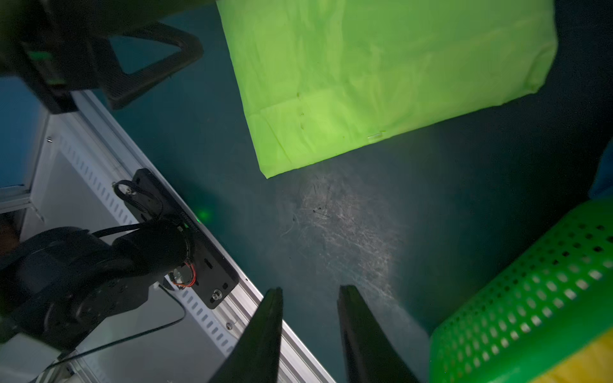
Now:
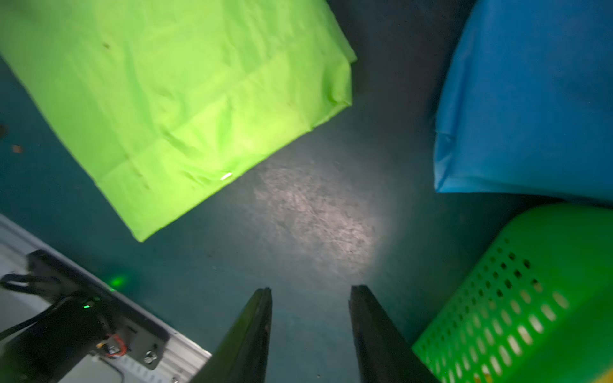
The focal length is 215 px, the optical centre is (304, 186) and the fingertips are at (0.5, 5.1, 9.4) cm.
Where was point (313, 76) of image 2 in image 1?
[528, 53]
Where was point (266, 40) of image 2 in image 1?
[489, 15]
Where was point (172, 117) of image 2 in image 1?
[359, 67]
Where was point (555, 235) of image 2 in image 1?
out of view
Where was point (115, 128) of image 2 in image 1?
[299, 67]
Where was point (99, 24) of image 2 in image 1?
out of view
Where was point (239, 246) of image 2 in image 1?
[351, 208]
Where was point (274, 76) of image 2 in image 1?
[486, 47]
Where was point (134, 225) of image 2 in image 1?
[270, 160]
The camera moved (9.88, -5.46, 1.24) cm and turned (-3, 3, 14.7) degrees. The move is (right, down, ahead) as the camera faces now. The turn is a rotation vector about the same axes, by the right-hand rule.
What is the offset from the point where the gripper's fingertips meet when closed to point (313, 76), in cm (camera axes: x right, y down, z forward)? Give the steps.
Match in image 1: (528, 53)
Lens distortion: small
With the camera's turn undone = (528, 53) rotated by (3, -3, -14.7) degrees = (473, -8)
Parallax in x = 473 - 313 = 160 px
Pixels from centre = 473 - 304 = 169 px
Depth = (focal length · move right - pixels from centre · move ahead) / parallax = (215 · 9.88 - 169 · 1.24) / 160 = (2124.2 - 209.56) / 160 = 1914.64 / 160 = 12.0 cm
Right of the camera ≈ 0.5 cm
Down from the camera ≈ -5.7 cm
From the fingertips = (right, down, depth) - fingertips = (0.5, -5.7, 12.0) - (0.5, 5.1, 9.4) = (0.0, -10.8, 2.6) cm
Is that point where the fingertips would close? no
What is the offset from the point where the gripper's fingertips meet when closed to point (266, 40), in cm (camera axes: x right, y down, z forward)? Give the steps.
Match in image 1: (489, 15)
Lens distortion: small
With the camera's turn undone = (489, 15) rotated by (3, -3, -14.7) degrees = (428, -38)
Parallax in x = 428 - 266 = 162 px
Pixels from centre = 428 - 304 = 124 px
Depth = (focal length · move right - pixels from centre · move ahead) / parallax = (215 · 9.88 - 124 · 1.24) / 162 = (2124.2 - 153.76) / 162 = 1970.44 / 162 = 12.2 cm
Right of the camera ≈ -2.2 cm
Down from the camera ≈ -7.7 cm
From the fingertips = (right, down, depth) - fingertips = (-2.2, -7.7, 12.2) - (0.5, 5.1, 9.4) = (-2.7, -12.8, 2.8) cm
Is that point where the fingertips would close? no
